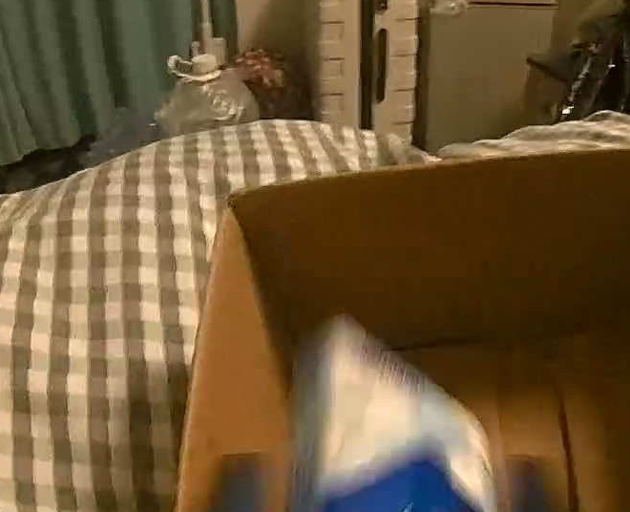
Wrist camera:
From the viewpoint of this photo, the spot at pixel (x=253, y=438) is 19 cm away.
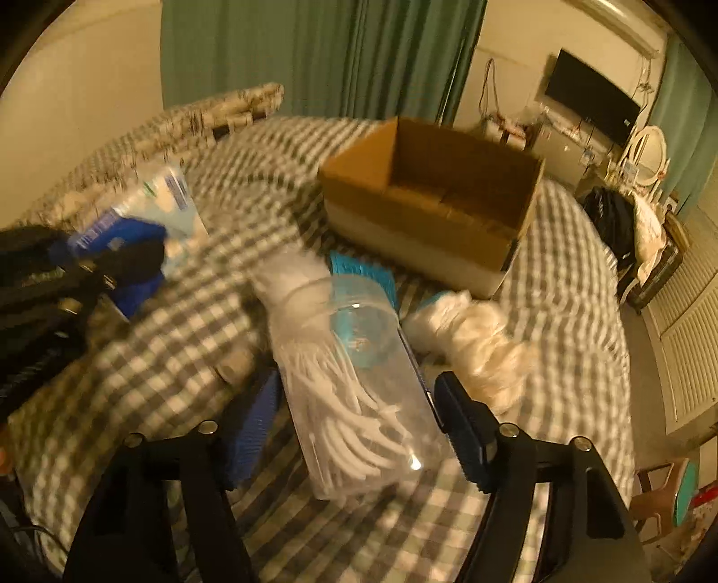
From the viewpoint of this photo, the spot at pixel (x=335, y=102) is 177 cm away.
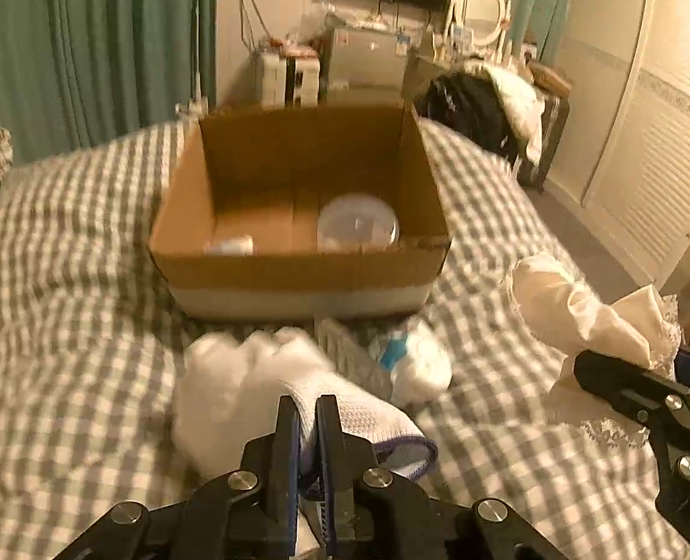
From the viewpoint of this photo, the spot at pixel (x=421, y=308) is 32 cm away.
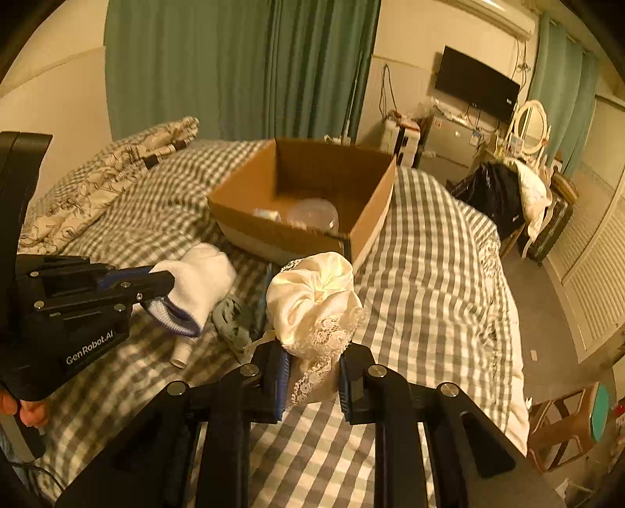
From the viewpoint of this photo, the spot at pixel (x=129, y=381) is 16 cm away.
